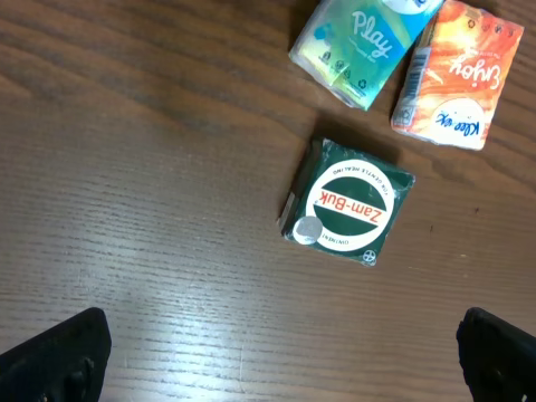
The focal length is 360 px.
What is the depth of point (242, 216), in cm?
22.4
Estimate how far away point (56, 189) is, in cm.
19.6
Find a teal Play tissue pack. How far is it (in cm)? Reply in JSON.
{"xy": [361, 32], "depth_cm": 18.1}
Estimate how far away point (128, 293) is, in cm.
21.9
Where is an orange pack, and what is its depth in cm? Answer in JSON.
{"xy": [465, 50], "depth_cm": 20.0}
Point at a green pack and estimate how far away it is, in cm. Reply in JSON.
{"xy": [351, 189], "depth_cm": 20.6}
